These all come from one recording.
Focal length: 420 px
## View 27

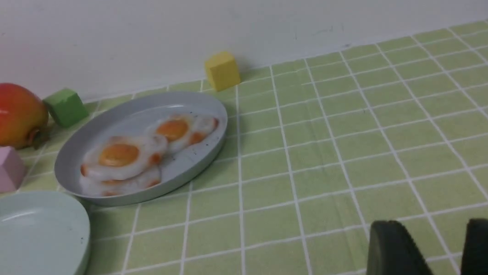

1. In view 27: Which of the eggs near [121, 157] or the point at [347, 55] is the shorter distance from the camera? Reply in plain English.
The eggs near [121, 157] are closest.
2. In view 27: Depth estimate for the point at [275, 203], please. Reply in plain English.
Maybe 35.4 cm.
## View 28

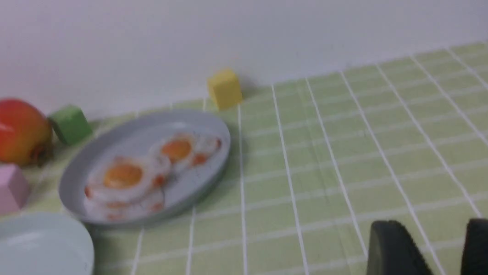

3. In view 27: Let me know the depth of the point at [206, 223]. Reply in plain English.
Close to 35.5 cm.
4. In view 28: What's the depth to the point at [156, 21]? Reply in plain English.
54.2 cm.
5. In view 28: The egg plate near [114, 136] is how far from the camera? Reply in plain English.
Looks like 52.8 cm.
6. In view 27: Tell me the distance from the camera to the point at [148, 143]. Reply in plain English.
Looks like 44.5 cm.
